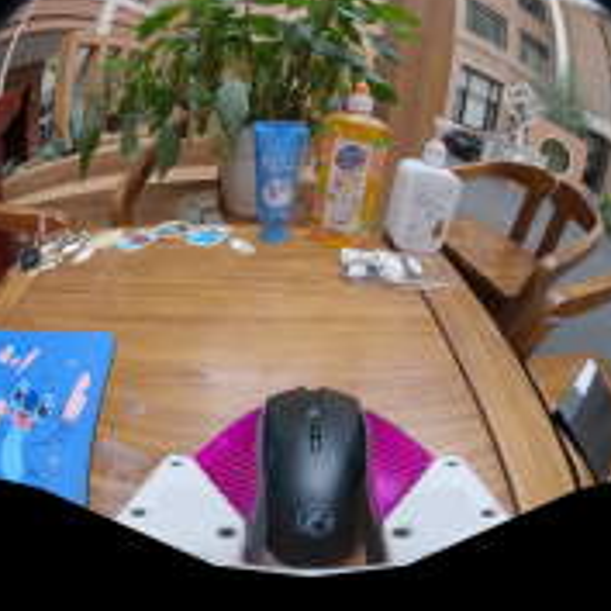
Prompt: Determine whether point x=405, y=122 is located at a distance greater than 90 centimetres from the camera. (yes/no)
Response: Yes.

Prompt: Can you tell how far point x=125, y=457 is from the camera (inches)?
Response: About 6.2 inches.

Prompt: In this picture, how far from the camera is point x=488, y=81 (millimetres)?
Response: About 4702 millimetres.

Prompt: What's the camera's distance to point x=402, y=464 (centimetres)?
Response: About 10.0 centimetres.

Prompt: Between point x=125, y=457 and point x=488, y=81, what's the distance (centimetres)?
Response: About 858.6 centimetres.

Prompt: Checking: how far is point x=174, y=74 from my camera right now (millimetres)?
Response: About 700 millimetres.

